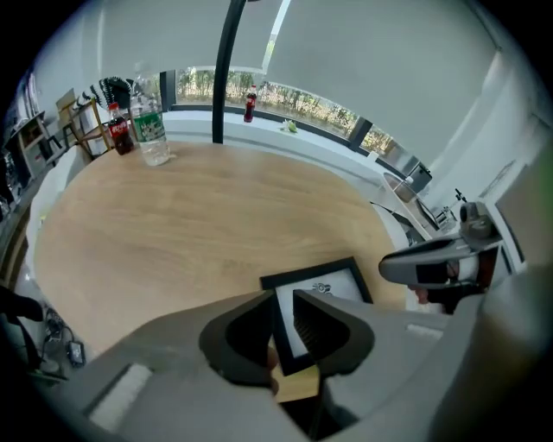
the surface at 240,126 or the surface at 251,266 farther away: The surface at 240,126
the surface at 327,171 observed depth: 15 inches
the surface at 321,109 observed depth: 32 inches
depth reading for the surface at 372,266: 8 inches
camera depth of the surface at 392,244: 11 inches
